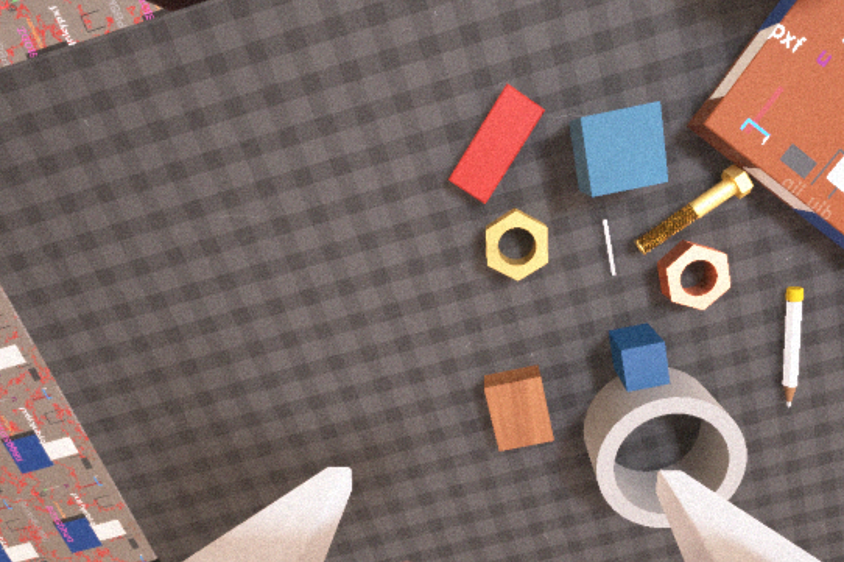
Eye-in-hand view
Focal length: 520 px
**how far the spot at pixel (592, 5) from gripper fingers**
28.4 centimeters

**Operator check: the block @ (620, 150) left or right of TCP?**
right

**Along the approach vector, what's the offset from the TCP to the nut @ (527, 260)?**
20.9 centimeters

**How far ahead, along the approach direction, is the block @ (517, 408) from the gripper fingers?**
20.5 centimeters

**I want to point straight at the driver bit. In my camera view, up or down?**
up

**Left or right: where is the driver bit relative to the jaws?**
right

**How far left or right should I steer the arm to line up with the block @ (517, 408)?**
right by 1.2 centimeters

